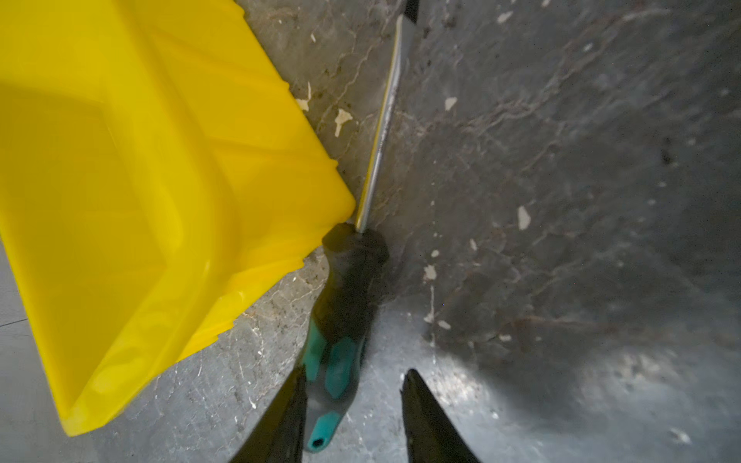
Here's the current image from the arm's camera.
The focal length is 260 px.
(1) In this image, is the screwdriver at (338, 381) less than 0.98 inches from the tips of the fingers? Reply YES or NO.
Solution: YES
